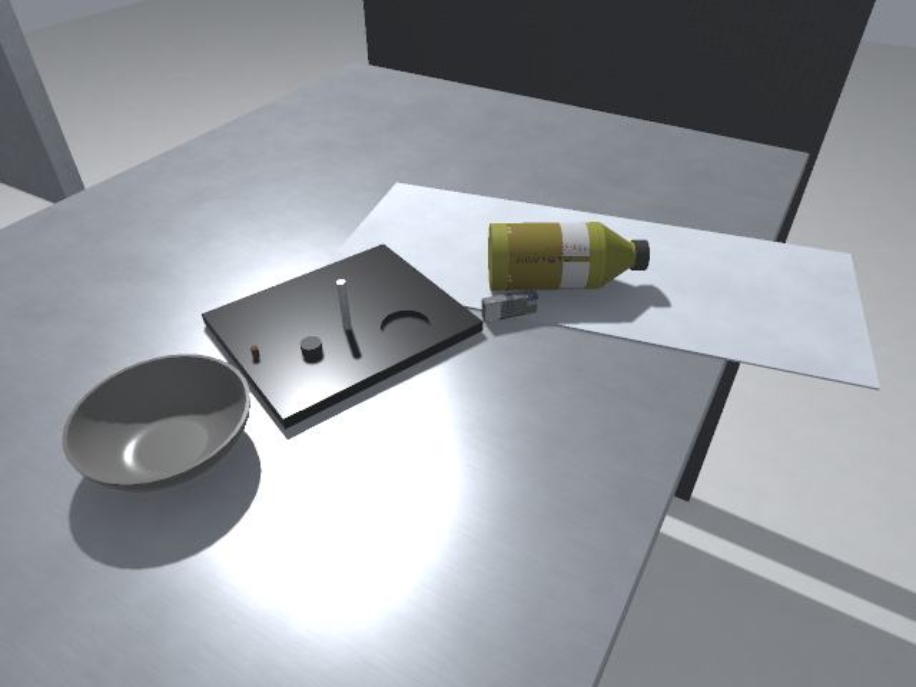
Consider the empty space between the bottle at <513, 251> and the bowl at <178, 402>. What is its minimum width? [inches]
9.7 inches
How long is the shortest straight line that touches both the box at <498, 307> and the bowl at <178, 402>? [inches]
8.8 inches
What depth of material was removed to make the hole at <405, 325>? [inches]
0.2 inches
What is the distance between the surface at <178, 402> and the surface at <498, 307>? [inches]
11.4 inches
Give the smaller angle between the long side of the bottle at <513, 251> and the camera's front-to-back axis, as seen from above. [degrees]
89 deg
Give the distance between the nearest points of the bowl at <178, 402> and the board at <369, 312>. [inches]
0.8 inches
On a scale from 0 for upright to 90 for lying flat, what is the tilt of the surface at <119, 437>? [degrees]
55 deg
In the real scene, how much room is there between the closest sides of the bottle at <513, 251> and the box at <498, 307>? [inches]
0.3 inches
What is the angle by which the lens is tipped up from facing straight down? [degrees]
50 deg
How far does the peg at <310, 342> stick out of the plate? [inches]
0.4 inches
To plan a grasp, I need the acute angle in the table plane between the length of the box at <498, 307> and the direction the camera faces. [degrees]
73 deg
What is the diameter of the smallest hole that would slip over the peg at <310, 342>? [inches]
0.7 inches
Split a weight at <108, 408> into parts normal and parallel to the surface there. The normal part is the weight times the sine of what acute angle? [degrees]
32 deg
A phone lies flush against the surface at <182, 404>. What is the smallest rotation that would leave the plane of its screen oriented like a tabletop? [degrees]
34 deg
